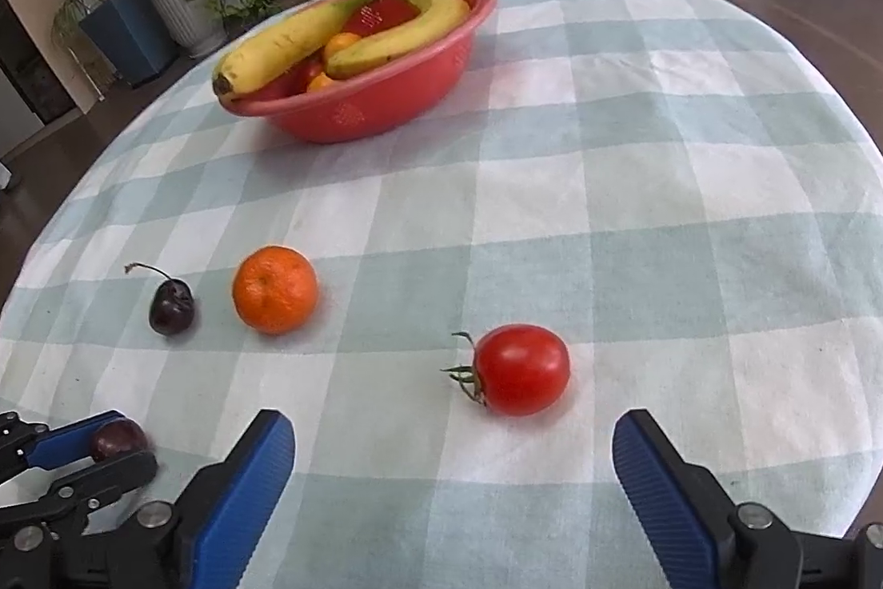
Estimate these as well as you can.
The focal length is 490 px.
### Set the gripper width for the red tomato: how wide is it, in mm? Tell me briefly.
Width-wise, the red tomato comes in at 39 mm.

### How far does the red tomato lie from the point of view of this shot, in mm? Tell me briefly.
The red tomato appears at a camera distance of 155 mm.

